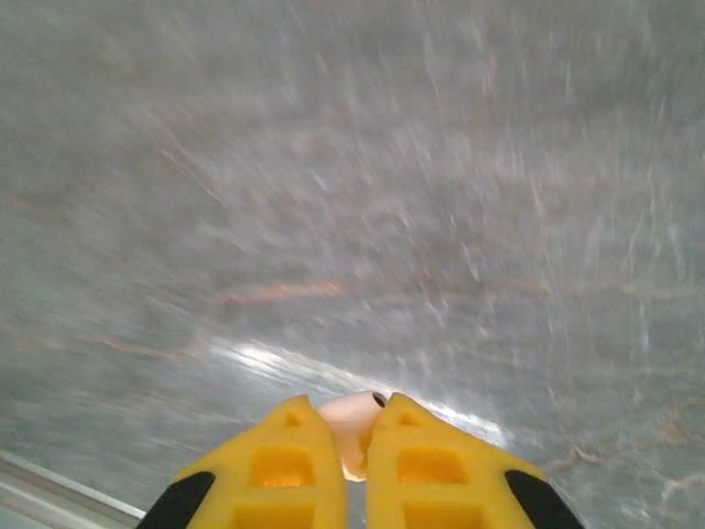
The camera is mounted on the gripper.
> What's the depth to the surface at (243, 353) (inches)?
10.5 inches
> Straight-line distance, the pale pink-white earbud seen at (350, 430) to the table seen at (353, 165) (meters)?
0.181 meters
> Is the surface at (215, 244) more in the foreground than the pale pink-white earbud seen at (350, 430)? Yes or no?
no
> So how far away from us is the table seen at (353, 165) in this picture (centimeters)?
23.9 centimeters
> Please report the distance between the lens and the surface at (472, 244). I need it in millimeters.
229 millimeters
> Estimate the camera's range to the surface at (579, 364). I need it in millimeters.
223 millimeters
